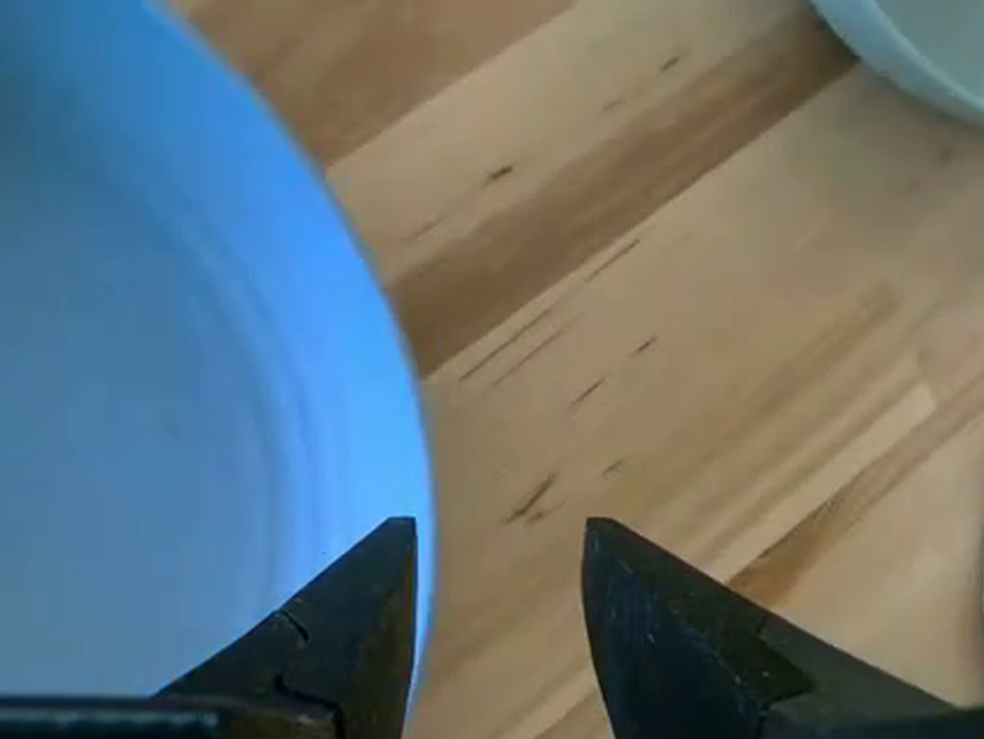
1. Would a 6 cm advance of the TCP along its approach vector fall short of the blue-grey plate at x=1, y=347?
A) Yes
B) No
B
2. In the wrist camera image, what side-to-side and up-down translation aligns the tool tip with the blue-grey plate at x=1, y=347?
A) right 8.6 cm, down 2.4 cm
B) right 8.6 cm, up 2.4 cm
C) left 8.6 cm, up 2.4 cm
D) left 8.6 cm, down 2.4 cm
C
